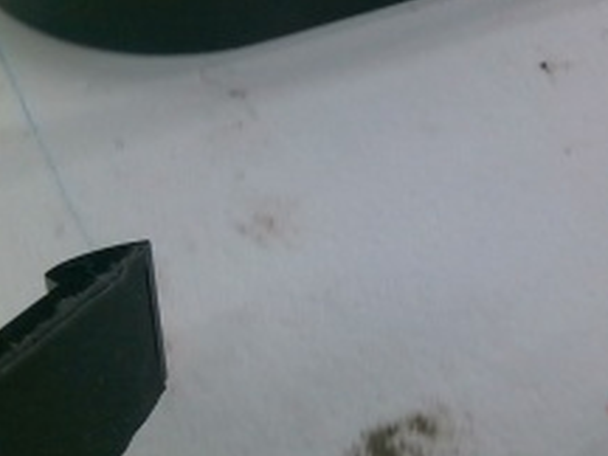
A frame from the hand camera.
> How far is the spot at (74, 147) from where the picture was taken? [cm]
19.6 centimetres
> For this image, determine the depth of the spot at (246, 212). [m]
0.181 metres
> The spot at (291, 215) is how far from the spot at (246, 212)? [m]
0.013 metres
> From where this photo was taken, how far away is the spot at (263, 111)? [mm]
206 millimetres
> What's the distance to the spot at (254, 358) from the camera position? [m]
0.154 metres
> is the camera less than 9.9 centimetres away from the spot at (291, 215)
No
